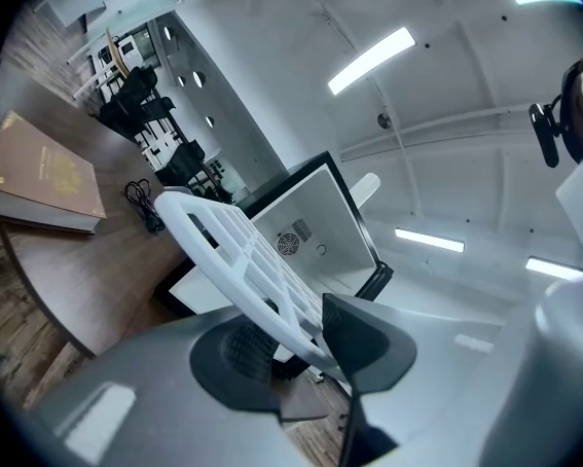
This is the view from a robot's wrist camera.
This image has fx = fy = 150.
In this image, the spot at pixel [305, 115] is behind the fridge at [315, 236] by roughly 5.8 feet.
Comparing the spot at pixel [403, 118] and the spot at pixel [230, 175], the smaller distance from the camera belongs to the spot at pixel [403, 118].
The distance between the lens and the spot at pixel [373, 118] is 6.0 feet.
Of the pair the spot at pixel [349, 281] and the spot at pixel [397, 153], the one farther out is the spot at pixel [397, 153].
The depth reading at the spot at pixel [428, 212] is 6.9 feet.
